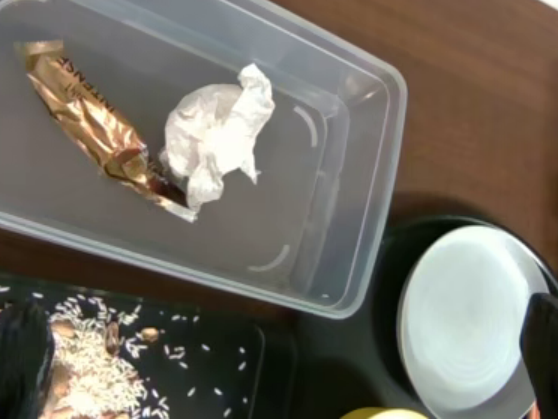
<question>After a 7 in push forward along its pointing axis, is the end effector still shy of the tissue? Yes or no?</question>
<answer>Yes.</answer>
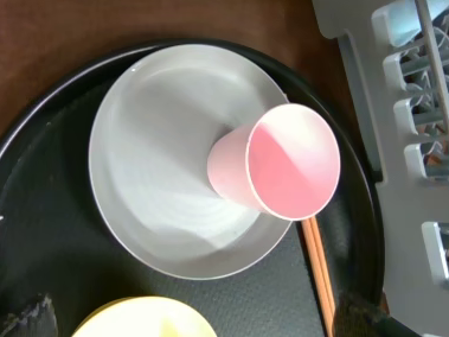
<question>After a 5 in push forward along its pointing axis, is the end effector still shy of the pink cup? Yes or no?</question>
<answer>Yes.</answer>
